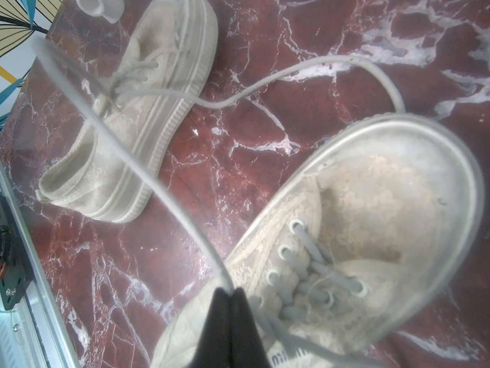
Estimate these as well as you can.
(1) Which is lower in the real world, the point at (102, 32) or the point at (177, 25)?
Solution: The point at (102, 32).
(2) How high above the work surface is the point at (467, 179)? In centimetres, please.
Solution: 4.9 cm.
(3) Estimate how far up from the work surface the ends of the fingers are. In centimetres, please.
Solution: 9.0 cm.
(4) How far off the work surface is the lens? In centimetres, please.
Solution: 18.3 cm.
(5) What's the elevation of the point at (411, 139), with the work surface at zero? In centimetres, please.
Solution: 5.2 cm.
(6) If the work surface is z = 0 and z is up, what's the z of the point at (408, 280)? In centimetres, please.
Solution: 4.5 cm.
